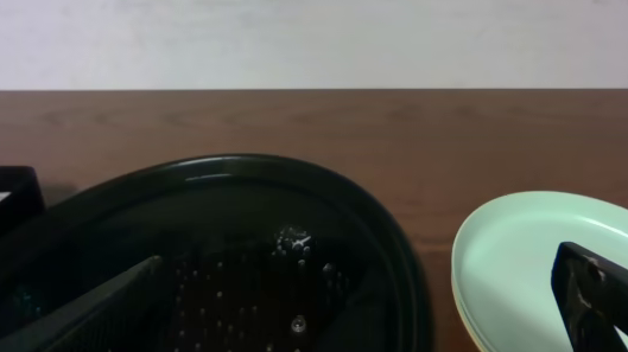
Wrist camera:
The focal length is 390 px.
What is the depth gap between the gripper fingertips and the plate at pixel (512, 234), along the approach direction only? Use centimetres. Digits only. 18.4
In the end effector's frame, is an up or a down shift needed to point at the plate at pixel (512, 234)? down
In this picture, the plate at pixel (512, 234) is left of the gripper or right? right
